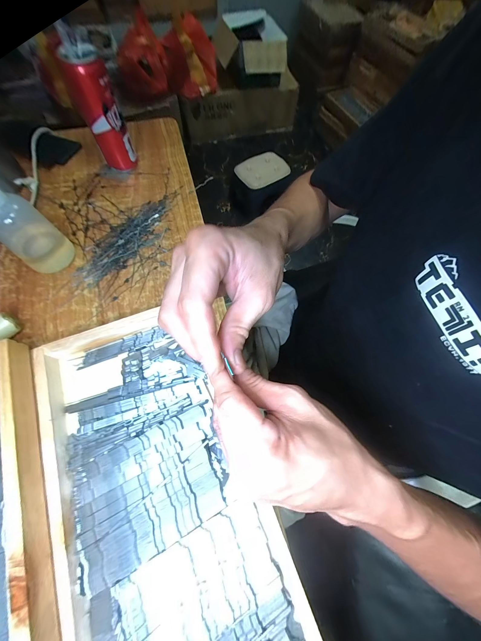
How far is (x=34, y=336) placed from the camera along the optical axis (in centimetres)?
31.9

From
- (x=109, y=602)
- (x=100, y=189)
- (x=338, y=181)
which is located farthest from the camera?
(x=100, y=189)

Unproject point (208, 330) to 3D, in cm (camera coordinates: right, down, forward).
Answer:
(-1.9, 0.6, 14.2)

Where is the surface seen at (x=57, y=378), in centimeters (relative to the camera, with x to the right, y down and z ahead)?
(-22.3, 7.1, 28.9)

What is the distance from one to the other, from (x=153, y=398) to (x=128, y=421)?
0.035m

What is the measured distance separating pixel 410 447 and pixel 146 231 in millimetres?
460

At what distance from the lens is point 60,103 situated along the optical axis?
139.4 centimetres

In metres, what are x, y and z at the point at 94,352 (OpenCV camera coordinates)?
(-0.190, 0.041, 0.307)

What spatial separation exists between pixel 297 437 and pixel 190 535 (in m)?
0.183

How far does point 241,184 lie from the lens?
1347mm

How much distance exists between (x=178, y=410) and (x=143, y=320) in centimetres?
12.2

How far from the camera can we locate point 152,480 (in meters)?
0.244

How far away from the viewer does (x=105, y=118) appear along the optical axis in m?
0.356

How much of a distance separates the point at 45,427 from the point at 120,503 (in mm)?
111

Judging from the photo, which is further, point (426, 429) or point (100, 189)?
point (100, 189)

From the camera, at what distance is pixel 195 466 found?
0.250m

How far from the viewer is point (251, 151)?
183.0cm

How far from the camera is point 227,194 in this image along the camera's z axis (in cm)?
139.9

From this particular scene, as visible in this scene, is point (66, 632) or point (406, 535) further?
point (66, 632)

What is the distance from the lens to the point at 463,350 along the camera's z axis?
0.177m

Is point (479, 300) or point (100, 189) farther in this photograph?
point (100, 189)

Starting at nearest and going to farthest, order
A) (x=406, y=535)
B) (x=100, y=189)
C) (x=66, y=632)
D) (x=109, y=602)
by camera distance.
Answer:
(x=406, y=535) < (x=66, y=632) < (x=109, y=602) < (x=100, y=189)

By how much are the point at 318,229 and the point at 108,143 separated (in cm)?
37.7
